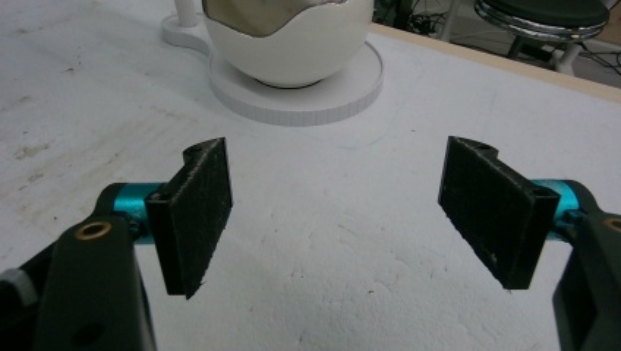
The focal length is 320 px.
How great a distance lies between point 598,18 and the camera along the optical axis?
0.774 meters

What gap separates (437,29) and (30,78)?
1.997m

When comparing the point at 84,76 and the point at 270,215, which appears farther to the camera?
the point at 84,76

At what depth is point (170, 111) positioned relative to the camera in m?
0.266

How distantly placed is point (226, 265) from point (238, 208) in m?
0.039

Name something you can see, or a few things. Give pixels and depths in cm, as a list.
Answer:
- tabletop [330,291]: 16.8 cm

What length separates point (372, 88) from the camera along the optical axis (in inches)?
11.01

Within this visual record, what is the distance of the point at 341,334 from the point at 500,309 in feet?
0.278

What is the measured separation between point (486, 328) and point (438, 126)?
16.0cm

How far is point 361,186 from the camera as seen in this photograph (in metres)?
0.218

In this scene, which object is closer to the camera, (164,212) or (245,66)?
(164,212)

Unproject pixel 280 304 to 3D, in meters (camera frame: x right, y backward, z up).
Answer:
(-0.015, -0.163, -0.067)

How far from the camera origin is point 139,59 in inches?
12.72

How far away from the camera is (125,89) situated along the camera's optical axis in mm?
287

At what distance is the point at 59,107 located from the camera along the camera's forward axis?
26.7 centimetres

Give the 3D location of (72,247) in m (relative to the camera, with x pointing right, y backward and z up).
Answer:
(-0.048, -0.064, -0.015)

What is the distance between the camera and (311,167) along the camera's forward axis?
22.9cm

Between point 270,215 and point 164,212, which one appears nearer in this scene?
point 164,212
